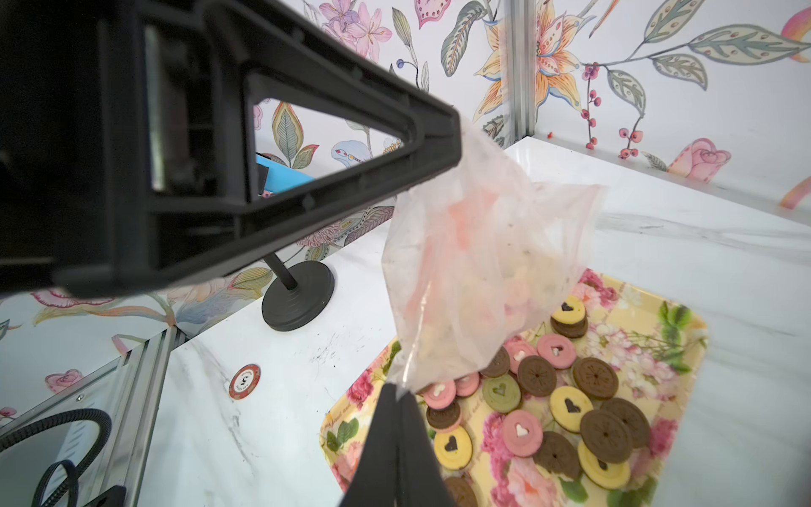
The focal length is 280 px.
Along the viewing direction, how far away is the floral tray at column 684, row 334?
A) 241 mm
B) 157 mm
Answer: A
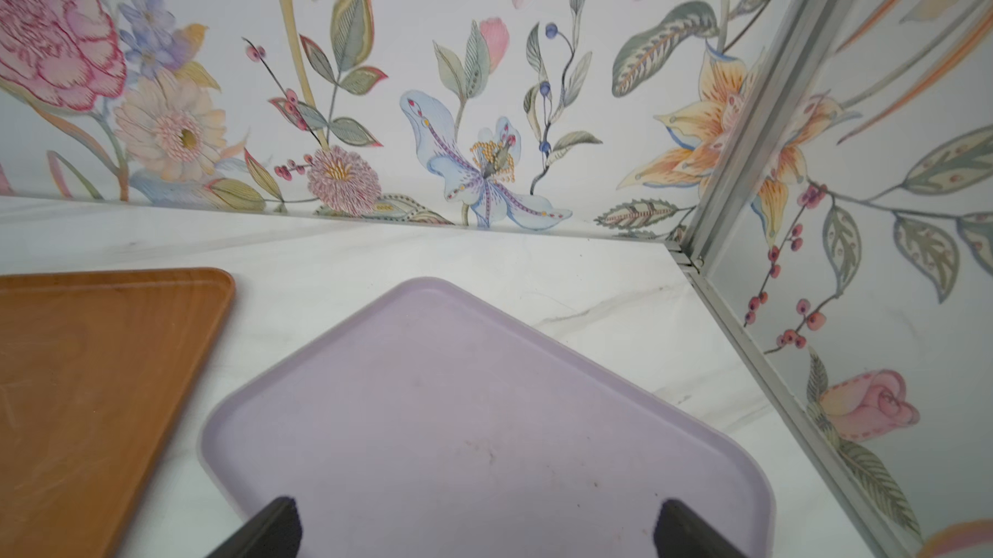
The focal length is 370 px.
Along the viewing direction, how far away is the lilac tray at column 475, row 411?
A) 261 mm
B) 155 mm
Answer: A
